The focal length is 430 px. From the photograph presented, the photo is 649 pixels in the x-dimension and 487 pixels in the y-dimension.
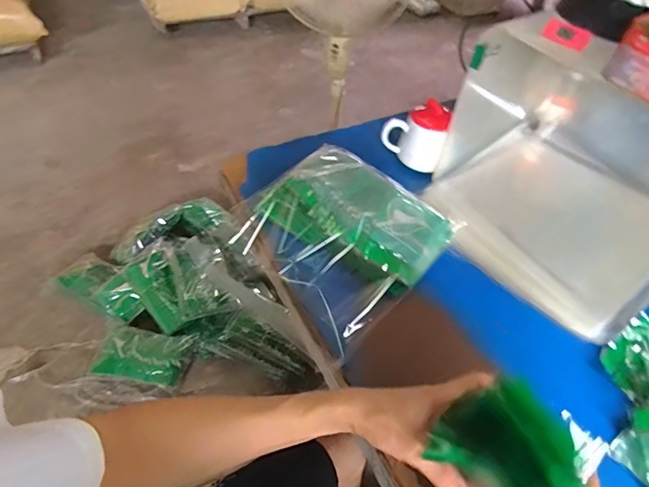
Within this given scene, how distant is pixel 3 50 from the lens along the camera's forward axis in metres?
2.222

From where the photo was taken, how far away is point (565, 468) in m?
0.350

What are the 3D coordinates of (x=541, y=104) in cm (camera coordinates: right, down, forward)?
(42.2, -27.0, 81.3)

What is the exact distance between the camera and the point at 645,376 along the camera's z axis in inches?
20.36

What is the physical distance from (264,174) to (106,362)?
0.836 m

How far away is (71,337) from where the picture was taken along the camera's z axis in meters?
1.335

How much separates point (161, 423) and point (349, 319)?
0.241m

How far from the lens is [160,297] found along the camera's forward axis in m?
1.320

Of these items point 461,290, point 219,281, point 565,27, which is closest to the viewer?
point 565,27

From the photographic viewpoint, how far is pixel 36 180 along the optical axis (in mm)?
1764

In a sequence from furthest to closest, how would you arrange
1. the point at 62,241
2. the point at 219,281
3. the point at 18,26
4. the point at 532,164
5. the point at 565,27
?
1. the point at 18,26
2. the point at 62,241
3. the point at 219,281
4. the point at 532,164
5. the point at 565,27

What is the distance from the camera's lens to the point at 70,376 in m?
1.288

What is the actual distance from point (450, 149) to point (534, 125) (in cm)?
25.7

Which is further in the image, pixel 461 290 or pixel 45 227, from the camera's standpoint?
pixel 45 227

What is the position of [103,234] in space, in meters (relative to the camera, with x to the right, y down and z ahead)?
(-0.807, -0.031, 1.605)

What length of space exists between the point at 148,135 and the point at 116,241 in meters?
0.642

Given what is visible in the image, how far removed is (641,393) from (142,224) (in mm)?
1480

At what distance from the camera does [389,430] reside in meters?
0.401

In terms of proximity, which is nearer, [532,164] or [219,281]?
[532,164]

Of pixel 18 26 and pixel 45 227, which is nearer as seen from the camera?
pixel 45 227

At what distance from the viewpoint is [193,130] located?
199.2 centimetres

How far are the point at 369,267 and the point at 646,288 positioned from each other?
363 millimetres

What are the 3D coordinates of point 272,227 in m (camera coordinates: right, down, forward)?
(-0.072, -0.023, 0.604)
